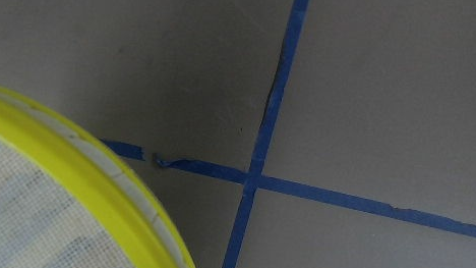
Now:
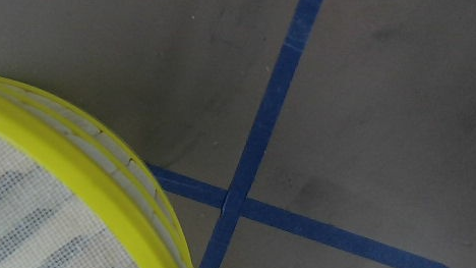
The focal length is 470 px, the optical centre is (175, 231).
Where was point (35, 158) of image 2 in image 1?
moved
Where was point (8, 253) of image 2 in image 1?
moved
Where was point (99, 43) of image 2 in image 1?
out of view
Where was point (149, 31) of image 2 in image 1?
out of view
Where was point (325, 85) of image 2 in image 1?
out of view
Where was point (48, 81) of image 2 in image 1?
out of view
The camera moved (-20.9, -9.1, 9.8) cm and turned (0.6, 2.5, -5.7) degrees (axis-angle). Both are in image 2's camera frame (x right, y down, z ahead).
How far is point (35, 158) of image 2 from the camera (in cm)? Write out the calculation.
Same point in image 1: it moved, so can't triangulate
Depth by eye ≈ 11.1 cm
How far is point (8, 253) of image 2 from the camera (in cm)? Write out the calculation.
Same point in image 1: it moved, so can't triangulate
Depth by eye ≈ 14.9 cm
